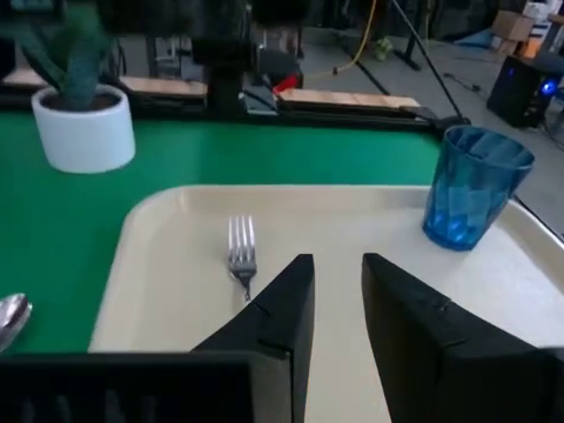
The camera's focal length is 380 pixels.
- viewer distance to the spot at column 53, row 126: 17 in
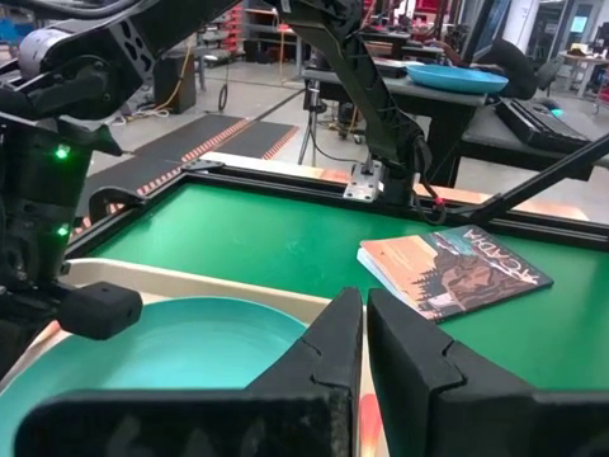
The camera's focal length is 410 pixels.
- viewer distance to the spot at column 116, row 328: 13 in
